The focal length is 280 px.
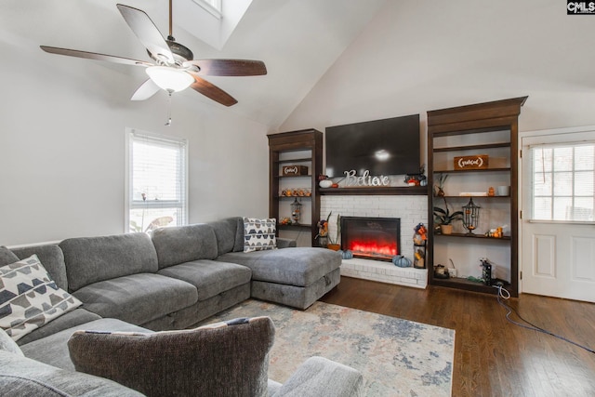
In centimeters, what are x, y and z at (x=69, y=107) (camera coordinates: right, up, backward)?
(-211, 84, -261)

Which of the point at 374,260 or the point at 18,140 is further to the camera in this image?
the point at 374,260

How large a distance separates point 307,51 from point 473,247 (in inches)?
143

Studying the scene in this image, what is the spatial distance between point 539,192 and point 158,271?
4.49m

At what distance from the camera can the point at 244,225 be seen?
389 cm

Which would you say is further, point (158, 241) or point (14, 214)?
point (158, 241)

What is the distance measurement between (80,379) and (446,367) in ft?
7.47

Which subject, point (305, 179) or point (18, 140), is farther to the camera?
point (305, 179)

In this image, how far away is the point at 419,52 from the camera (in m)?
4.10

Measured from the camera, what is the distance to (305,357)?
214cm

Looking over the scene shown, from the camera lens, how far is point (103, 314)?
1.91 m

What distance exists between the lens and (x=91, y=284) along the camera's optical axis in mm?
2295

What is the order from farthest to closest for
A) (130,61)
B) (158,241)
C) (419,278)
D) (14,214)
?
1. (419,278)
2. (158,241)
3. (14,214)
4. (130,61)

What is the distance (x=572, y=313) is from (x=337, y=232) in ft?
9.55

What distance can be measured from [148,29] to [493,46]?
409cm

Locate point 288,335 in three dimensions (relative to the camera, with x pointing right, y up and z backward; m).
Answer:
(-0.08, -1.21, -2.48)

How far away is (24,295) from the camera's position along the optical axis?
1716 millimetres

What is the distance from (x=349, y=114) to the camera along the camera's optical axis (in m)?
4.71

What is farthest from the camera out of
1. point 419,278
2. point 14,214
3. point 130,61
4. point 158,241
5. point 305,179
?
point 305,179

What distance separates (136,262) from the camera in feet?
8.81

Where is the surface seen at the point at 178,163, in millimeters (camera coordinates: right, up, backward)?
(-1537, 458, -3650)

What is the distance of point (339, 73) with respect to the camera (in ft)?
15.6

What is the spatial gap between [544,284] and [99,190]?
17.0 feet
